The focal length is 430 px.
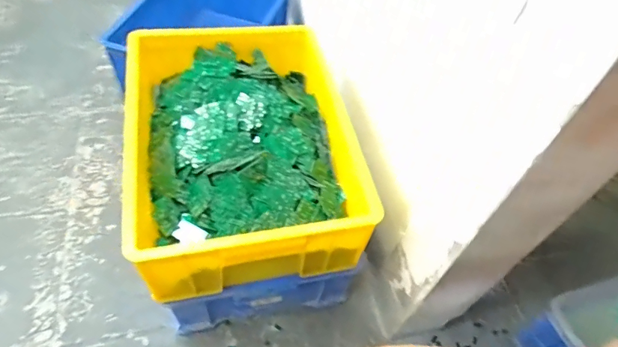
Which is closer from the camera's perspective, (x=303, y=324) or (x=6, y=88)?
(x=303, y=324)

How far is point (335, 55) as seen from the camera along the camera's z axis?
209.2 centimetres

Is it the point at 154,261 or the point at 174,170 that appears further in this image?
the point at 174,170

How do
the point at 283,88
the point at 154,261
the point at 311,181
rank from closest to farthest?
the point at 154,261 → the point at 311,181 → the point at 283,88

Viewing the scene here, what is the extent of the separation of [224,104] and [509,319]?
720 mm

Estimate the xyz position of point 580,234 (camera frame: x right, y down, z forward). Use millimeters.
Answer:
(651, 145, 1014)

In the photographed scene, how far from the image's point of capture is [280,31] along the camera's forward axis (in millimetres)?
881

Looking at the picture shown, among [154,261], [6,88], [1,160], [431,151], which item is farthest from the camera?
[431,151]

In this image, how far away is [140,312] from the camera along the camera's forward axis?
83.4 centimetres

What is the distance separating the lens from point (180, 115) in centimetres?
73.0

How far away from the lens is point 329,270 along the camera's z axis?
28.27 inches

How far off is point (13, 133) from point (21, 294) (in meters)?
0.475

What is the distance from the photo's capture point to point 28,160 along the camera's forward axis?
102.8 centimetres

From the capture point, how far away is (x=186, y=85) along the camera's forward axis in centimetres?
75.0

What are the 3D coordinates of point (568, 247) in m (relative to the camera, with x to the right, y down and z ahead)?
(0.607, 0.174, 0.992)

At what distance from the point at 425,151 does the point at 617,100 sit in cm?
187.8

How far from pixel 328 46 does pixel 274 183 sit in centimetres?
150.8

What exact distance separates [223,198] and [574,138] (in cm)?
45.7

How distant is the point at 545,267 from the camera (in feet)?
3.129

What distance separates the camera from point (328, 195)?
0.707m

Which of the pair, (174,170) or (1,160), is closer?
(174,170)

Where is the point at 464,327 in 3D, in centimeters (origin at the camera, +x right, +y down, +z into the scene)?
(30.7, 30.5, 83.8)

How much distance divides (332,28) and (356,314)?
1482 millimetres
